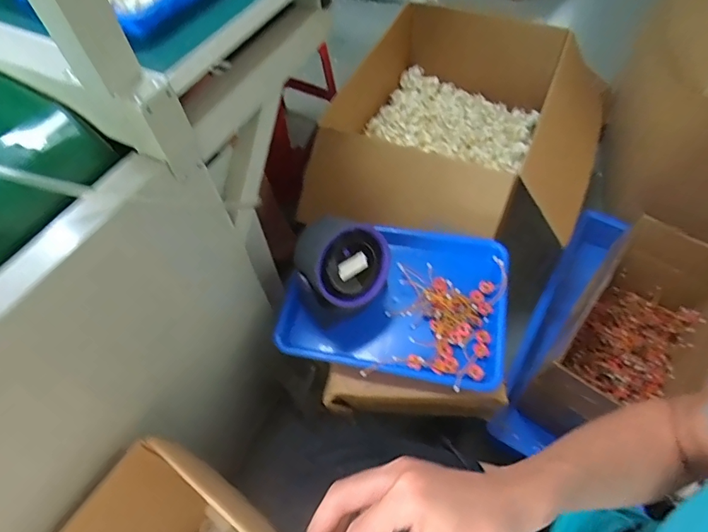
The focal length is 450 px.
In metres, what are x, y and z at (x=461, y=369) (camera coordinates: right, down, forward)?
(0.154, 0.149, 0.645)

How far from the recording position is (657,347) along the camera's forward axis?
2.982 feet

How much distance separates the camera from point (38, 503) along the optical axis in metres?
0.493

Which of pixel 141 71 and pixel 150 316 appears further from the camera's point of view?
pixel 150 316

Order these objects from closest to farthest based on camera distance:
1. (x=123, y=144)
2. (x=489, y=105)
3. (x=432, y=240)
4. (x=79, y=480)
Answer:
(x=123, y=144)
(x=79, y=480)
(x=432, y=240)
(x=489, y=105)

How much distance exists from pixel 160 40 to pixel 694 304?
1.092 m

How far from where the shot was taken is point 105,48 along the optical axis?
1.200ft

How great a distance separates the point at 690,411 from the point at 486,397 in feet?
0.949

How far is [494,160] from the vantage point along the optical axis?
116.7cm

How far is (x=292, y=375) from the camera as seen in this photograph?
3.158 feet

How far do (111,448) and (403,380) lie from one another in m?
0.380

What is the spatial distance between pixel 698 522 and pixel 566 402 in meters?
0.495

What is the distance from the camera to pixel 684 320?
0.921m

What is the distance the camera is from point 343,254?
0.602 m

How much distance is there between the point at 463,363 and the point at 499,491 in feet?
1.161

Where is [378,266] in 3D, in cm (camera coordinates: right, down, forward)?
(3.4, 0.1, 62.5)

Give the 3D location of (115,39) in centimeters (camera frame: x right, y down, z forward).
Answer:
(-19.7, -18.7, 37.2)

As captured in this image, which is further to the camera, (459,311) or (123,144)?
(459,311)

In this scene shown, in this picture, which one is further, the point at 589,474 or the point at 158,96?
the point at 158,96

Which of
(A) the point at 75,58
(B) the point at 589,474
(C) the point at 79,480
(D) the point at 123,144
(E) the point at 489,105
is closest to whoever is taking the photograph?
(B) the point at 589,474

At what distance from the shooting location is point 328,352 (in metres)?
0.677

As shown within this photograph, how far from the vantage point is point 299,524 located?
54.9 cm

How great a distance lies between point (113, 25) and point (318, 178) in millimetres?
570
